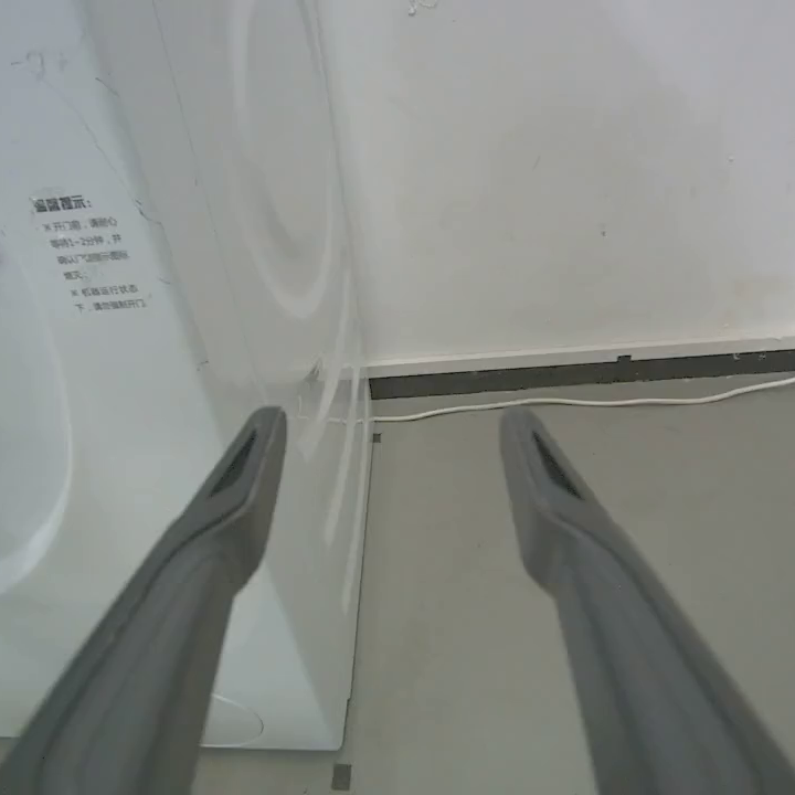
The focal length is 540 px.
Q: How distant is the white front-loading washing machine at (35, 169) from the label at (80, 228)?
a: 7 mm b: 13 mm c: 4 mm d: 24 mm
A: d
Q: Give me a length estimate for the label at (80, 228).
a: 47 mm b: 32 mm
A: a
